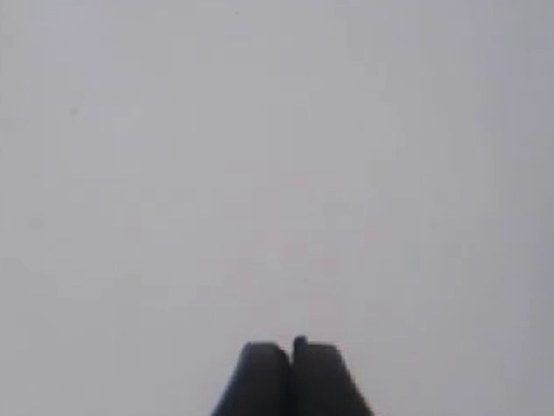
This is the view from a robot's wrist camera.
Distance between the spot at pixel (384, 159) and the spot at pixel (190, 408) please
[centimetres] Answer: 20.9 centimetres
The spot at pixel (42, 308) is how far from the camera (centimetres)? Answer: 55.6 centimetres
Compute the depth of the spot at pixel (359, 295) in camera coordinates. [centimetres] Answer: 53.0 centimetres
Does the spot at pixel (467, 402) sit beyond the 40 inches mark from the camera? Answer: No
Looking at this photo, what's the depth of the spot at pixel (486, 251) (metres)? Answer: 0.535 metres
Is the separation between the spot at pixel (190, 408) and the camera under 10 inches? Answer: No
